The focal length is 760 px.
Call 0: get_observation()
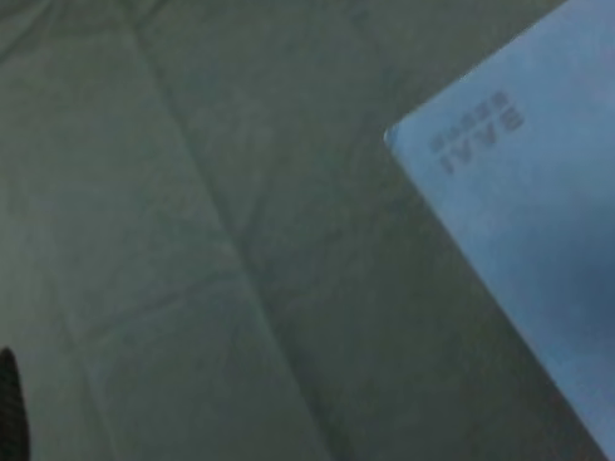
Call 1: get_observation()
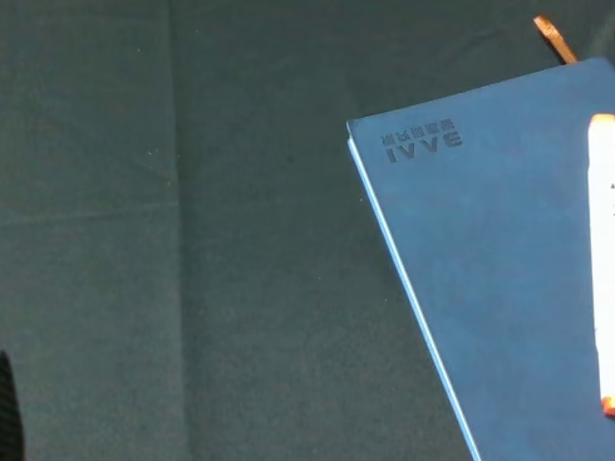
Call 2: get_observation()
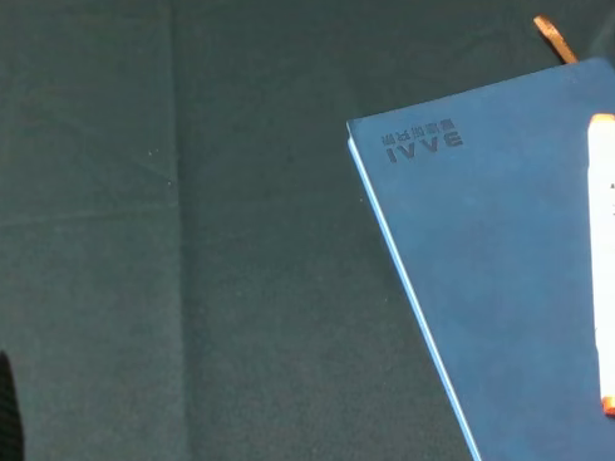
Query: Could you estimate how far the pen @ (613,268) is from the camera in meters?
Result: 0.380
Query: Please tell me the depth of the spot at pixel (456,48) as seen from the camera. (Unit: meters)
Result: 0.486
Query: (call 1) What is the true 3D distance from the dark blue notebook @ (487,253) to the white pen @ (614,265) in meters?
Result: 0.060
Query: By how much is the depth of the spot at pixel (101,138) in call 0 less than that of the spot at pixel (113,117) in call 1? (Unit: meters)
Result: 0.076
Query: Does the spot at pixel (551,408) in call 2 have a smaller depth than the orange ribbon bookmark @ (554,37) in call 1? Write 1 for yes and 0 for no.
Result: 1
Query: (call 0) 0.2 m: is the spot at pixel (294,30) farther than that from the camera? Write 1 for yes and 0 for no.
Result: 1
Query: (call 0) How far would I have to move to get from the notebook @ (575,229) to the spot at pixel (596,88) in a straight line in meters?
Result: 0.061
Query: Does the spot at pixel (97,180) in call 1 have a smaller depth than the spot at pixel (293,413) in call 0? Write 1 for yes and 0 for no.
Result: 0
